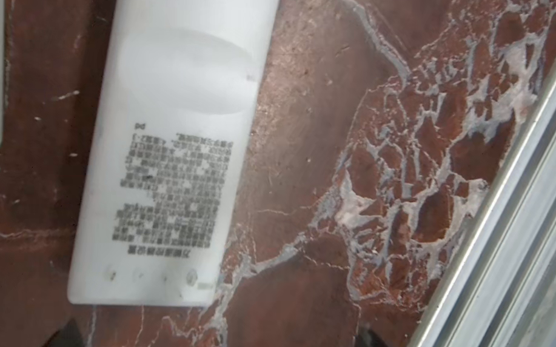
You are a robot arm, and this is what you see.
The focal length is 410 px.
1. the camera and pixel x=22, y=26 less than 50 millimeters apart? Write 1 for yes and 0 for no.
0
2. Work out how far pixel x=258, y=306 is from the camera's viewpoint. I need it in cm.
17.4 centimeters
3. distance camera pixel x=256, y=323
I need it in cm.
17.6 centimeters
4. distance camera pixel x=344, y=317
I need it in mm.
196 millimeters
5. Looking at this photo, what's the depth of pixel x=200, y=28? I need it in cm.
11.3 centimeters
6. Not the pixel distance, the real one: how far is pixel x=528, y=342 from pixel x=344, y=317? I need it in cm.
12.0 centimeters
